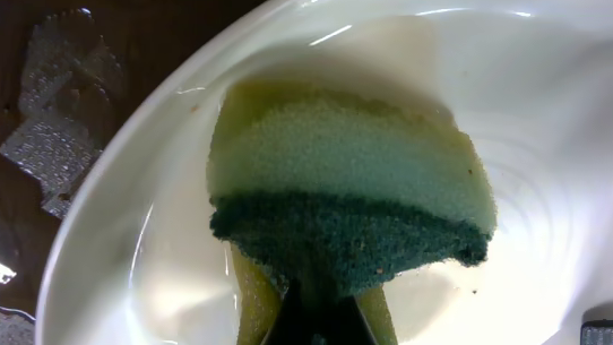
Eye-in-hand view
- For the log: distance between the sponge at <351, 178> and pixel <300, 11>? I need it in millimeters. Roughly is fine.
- Approximately 37 millimetres
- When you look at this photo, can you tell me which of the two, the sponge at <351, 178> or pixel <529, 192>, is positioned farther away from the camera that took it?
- Pixel <529, 192>
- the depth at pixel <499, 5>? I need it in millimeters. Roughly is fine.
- Approximately 81 millimetres
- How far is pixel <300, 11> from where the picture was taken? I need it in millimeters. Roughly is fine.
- Approximately 73 millimetres
